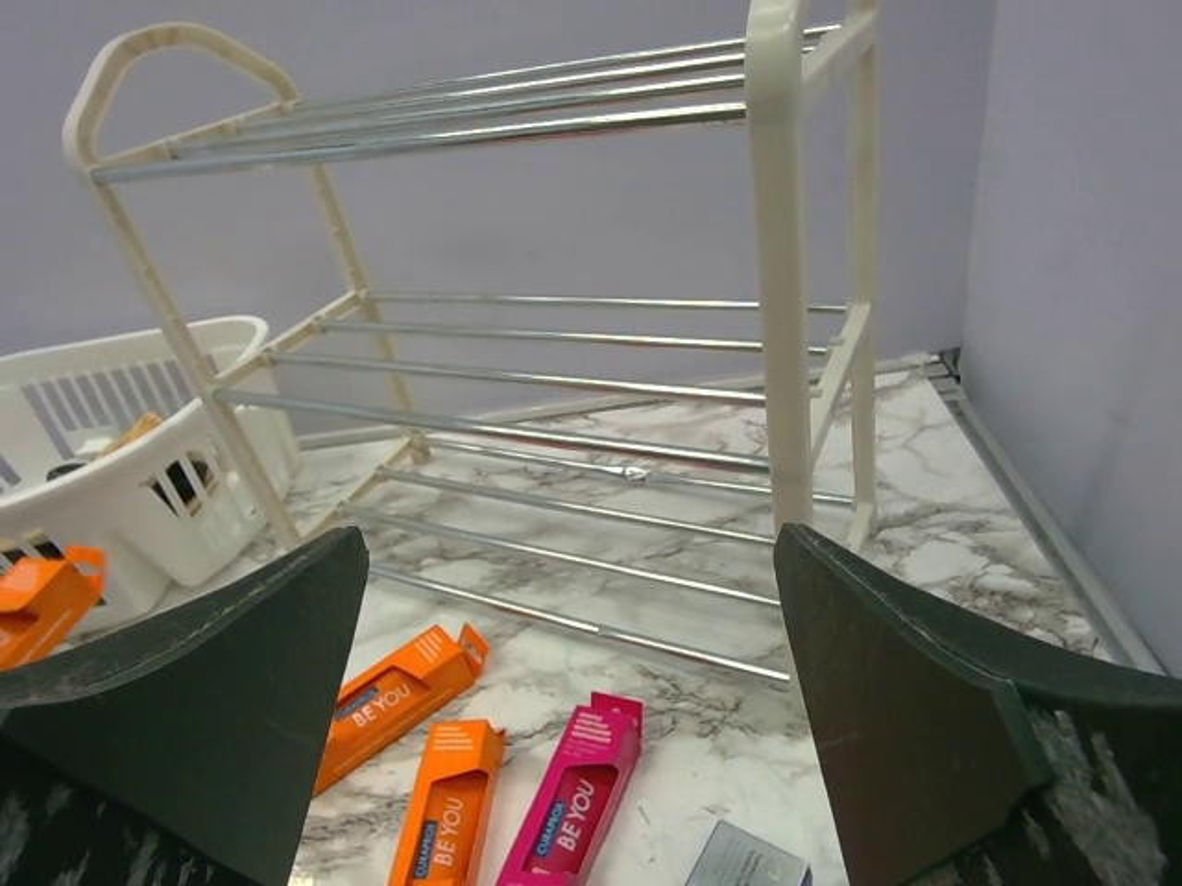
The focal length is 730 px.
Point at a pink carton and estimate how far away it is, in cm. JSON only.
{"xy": [573, 811], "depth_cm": 39.6}
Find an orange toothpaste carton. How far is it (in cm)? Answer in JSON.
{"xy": [47, 595], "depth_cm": 25.8}
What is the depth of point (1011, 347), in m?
0.656
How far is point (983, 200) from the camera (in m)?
0.672
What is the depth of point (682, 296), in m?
0.755
